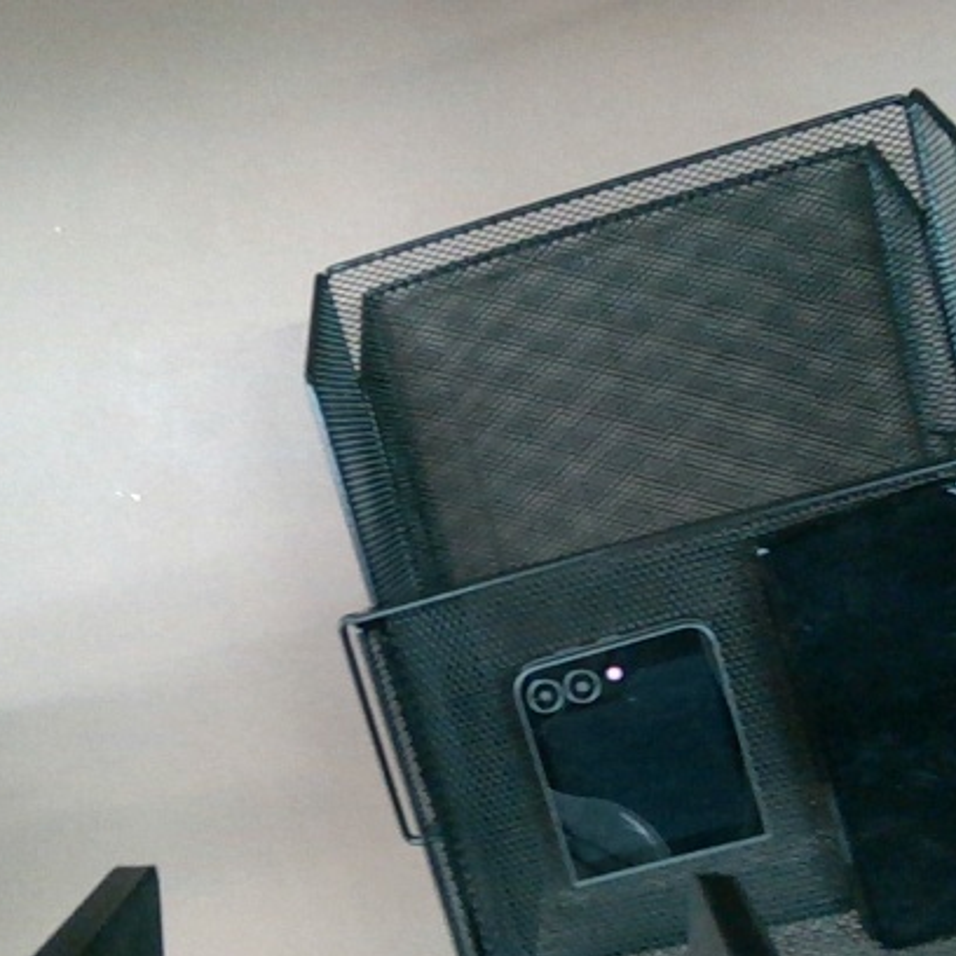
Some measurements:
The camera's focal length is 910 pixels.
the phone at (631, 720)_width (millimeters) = 70
